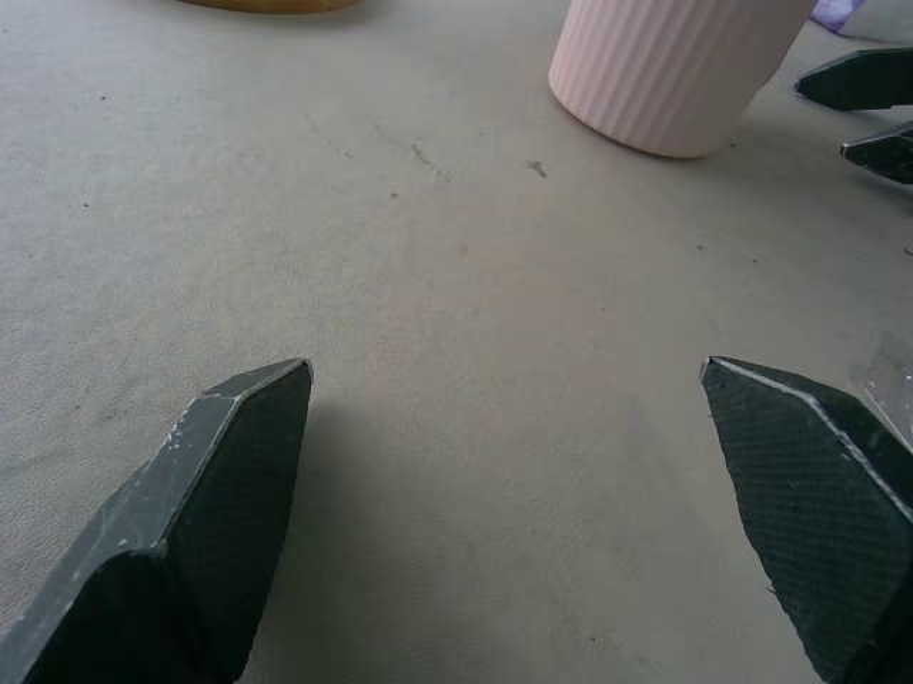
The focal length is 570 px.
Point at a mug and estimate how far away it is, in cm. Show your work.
Location: (668, 63)
Endpoints: (548, 79), (769, 79)
Size in pixels = 769 - 548 = 221 px
Actual size ~ 7.8 cm
Depth = focal length * actual size / size in pixels = 570 * 7.8 / 221 = 20.1 cm
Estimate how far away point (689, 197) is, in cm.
20.3
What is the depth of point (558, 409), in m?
0.119
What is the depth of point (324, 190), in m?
0.150
